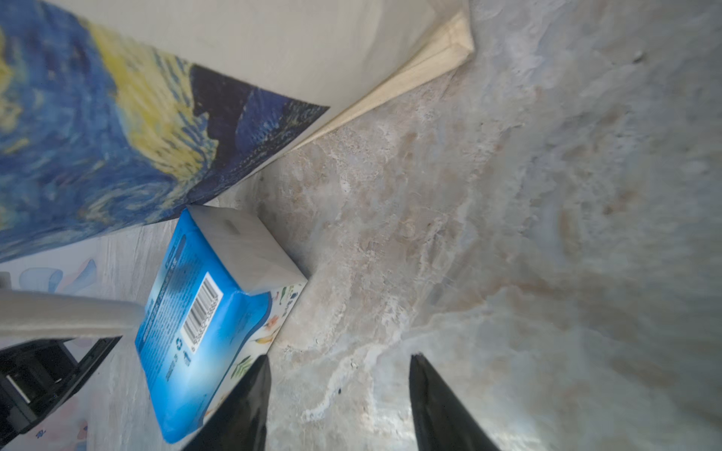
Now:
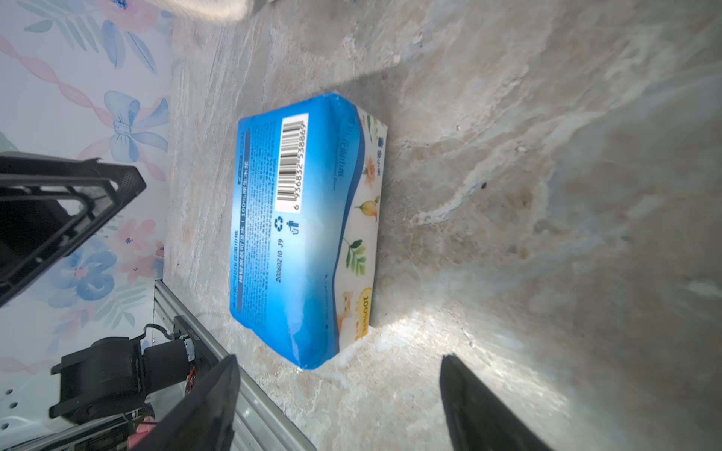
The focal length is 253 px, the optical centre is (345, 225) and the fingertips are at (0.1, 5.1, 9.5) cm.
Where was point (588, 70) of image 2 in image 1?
[373, 315]
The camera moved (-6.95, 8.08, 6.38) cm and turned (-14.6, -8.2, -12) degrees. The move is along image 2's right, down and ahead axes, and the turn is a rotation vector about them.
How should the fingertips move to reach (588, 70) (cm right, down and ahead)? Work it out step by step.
Same point in image 1: (373, 315)
Lens distortion: small
With the camera's turn undone = (373, 315) rotated by (14.6, 8.2, 12) degrees = (395, 256)
Shift in x = 395 - 588 = -193 px
Pixels from centre = 395 - 345 = 50 px
Depth = (focal length · move right - pixels from centre · move ahead) / shift = (253 · (-6.95) - 50 · 6.38) / (-193) = (-1758.35 - 319) / (-193) = -2077.35 / (-193) = 10.8 cm
Right of the camera ≈ 10.5 cm
Down from the camera ≈ -6.2 cm
Offset = (right, down, depth) - fingertips = (10.5, -6.2, 10.8) - (0.1, 5.1, 9.5) = (10.4, -11.3, 1.3) cm
If I closed now, would that point be between the fingertips? no
